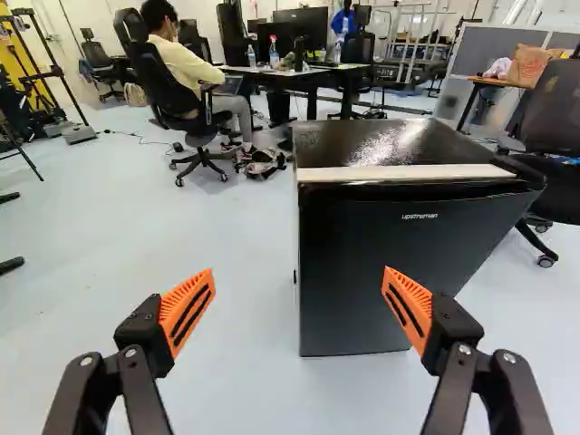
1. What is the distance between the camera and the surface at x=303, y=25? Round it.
1.9 metres
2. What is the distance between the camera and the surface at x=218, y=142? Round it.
2.7 metres
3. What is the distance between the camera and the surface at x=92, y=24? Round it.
4.0 metres
